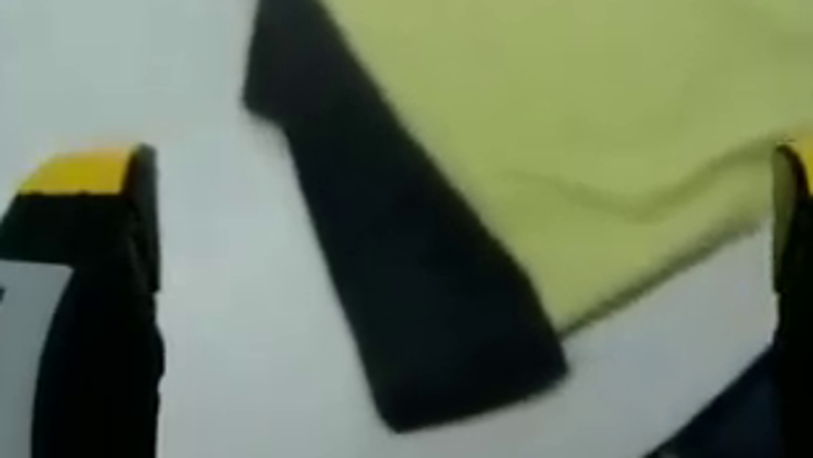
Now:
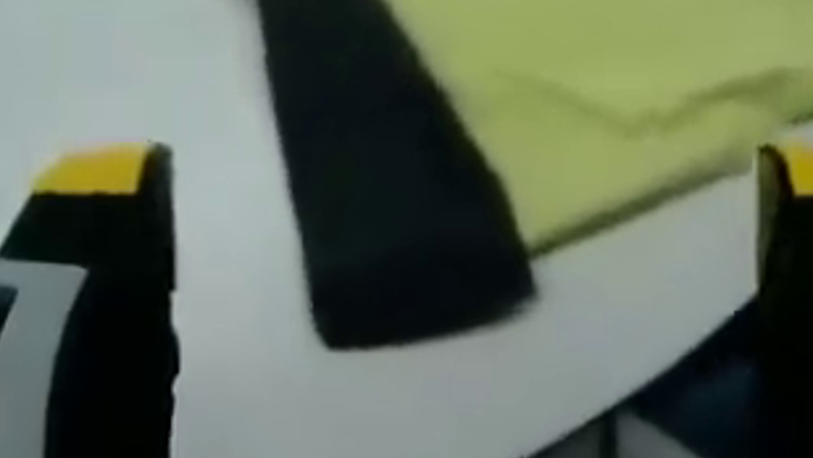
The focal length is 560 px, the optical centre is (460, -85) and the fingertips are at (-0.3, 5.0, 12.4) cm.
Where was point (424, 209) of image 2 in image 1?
[460, 306]
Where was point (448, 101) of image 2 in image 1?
[468, 204]
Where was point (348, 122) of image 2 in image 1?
[381, 237]
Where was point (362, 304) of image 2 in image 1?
[416, 392]
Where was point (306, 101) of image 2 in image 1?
[341, 223]
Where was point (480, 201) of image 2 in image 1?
[508, 292]
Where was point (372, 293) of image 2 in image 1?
[423, 382]
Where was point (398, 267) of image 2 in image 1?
[443, 359]
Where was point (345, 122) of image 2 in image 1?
[379, 238]
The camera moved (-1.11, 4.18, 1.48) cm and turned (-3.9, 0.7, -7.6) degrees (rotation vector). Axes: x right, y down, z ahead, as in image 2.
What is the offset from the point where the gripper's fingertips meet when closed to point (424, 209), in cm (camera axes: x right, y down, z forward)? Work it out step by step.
Same point in image 1: (460, 306)
Lens distortion: too large to triangulate
Depth by eye ≈ 20.4 cm
Right of the camera ≈ -1.4 cm
Down from the camera ≈ 11.9 cm
From the fingertips = (right, down, depth) - fingertips = (-1.4, 11.9, 20.4) - (-0.3, 5.0, 12.4) = (-1.1, 6.9, 8.0) cm
Between the fingers? no
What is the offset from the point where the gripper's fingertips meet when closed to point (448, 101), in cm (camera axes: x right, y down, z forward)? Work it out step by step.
Same point in image 1: (468, 204)
Lens distortion: too large to triangulate
Depth by eye ≈ 24.5 cm
Right of the camera ≈ -0.5 cm
Down from the camera ≈ 8.5 cm
From the fingertips = (right, down, depth) - fingertips = (-0.5, 8.5, 24.5) - (-0.3, 5.0, 12.4) = (-0.2, 3.5, 12.1) cm
Between the fingers? no
